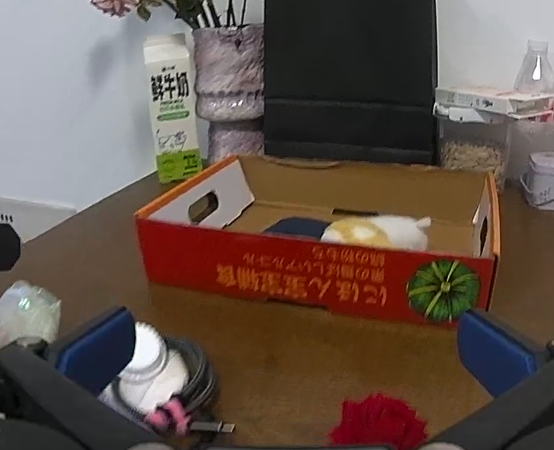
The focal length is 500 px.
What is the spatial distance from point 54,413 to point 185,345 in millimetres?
299

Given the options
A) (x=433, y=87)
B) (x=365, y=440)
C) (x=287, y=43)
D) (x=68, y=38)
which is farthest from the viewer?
(x=68, y=38)

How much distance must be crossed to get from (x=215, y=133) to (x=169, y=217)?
0.318m

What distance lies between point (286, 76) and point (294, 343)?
0.453 meters

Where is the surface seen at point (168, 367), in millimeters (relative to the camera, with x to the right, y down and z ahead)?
(-79, 103, 343)

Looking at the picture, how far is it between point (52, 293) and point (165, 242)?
14.3cm

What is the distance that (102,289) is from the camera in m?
0.483

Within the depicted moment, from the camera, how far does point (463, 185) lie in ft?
1.827

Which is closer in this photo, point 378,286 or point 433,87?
point 378,286

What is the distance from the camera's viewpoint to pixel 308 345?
385 mm

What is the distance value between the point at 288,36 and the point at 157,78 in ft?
0.701

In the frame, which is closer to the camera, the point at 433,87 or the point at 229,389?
the point at 229,389

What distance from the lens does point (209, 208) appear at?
58.0cm

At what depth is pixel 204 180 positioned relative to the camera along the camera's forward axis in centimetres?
57.6

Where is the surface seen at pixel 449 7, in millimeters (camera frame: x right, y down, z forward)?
(266, -334, 678)

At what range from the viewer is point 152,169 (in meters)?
1.012

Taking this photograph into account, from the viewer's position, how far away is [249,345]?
39.0 cm

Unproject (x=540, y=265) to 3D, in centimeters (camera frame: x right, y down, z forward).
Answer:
(27.9, 4.7, 47.3)

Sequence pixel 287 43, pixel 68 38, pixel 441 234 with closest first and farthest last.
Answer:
pixel 441 234 → pixel 287 43 → pixel 68 38

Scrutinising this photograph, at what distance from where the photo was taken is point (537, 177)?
23.62 inches

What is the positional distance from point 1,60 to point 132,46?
44.8 cm

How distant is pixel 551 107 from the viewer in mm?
604

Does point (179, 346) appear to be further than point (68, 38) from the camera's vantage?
No
